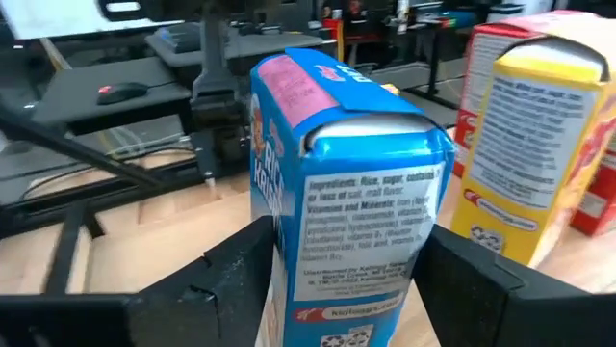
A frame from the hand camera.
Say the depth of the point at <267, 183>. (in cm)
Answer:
about 10.3 cm
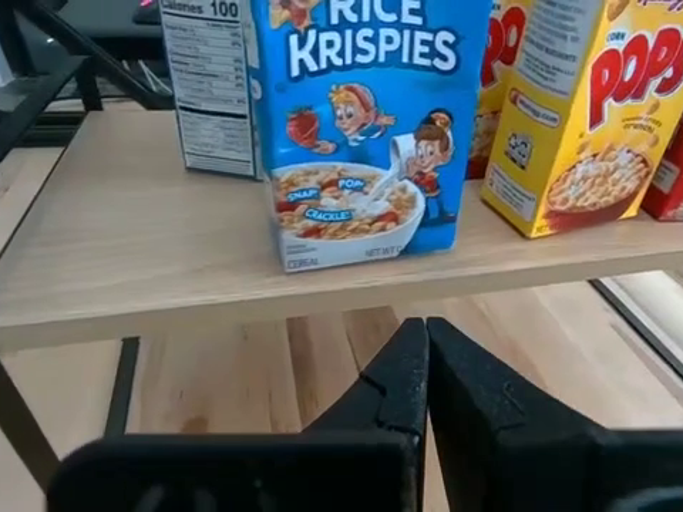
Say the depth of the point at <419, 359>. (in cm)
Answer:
about 8.0 cm
